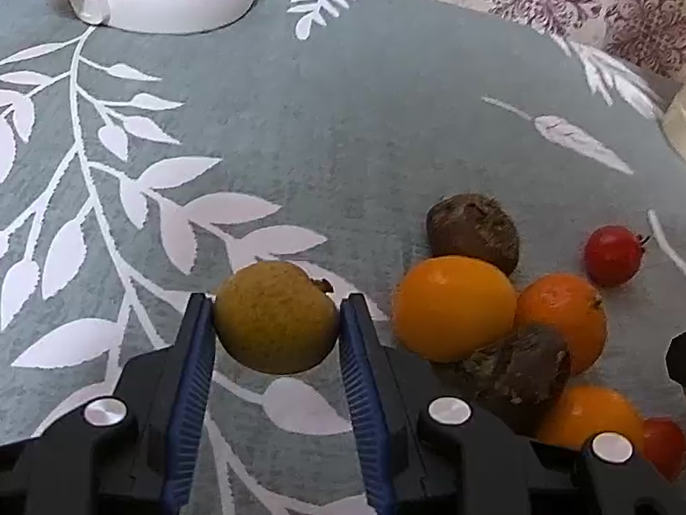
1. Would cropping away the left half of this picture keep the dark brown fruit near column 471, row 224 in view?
Yes.
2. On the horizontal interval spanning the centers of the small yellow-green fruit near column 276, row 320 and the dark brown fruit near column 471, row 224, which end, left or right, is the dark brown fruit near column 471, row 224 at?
Right.
